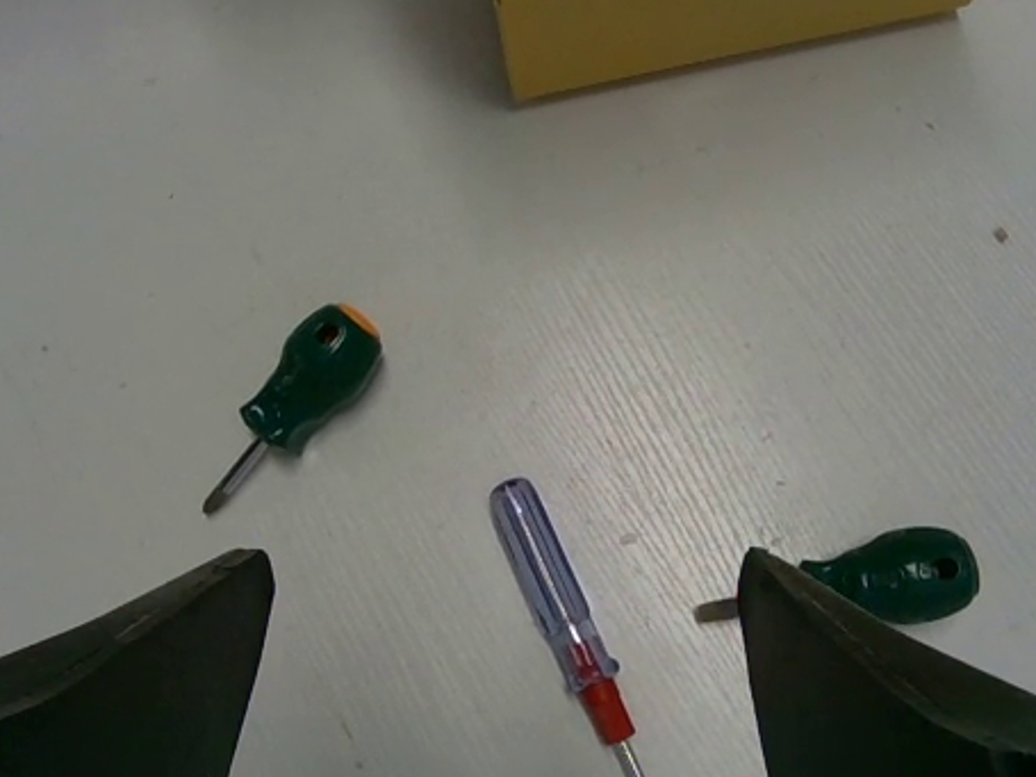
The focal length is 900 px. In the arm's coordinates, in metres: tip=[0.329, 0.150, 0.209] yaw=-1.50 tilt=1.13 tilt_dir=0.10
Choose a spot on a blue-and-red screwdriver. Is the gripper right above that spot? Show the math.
Blue-and-red screwdriver: pixel (574, 645)
Going straight down, the gripper lands at: (547, 644)
Gap right in the image ≈ 0.010 m
Gap up in the image ≈ -0.001 m
Image right, in the arm's axes = (cos(yaw), sin(yaw)) = (cos(-1.50), sin(-1.50)) = (0.071, -0.997)
Image up, in the arm's axes = (-sin(yaw), cos(yaw)) = (0.997, 0.071)
Move = gap right × image right + gap up × image up = 0.010 × (0.071, -0.997) + (-0.001) × (0.997, 0.071) = (0.000, -0.010) m
Goal = tip + move = (0.329, 0.150) + (0.000, -0.010) = (0.329, 0.140) m
Length of the move = √(0.000² + (-0.010)²) = 0.010 m
Lined up (within 0.02 m)? 0.010 < 0.02, so yes
